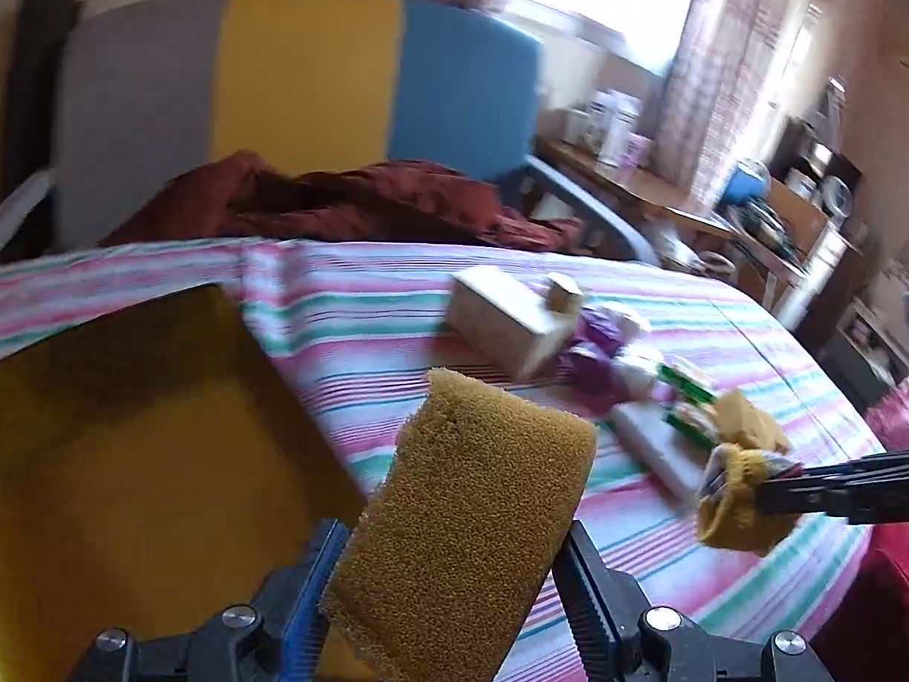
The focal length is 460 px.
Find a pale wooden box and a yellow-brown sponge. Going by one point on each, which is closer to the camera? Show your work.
Pale wooden box: pixel (503, 328), depth ~ 36.1 cm
Yellow-brown sponge: pixel (466, 527), depth ~ 10.0 cm
Depths: 10.0 < 36.1
Closer to the camera: yellow-brown sponge
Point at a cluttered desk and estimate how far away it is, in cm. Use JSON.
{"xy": [747, 202], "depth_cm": 156.2}
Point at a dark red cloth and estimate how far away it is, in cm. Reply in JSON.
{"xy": [341, 194], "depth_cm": 55.4}
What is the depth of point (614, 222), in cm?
83.1
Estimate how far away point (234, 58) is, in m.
0.628
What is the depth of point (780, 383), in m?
0.531
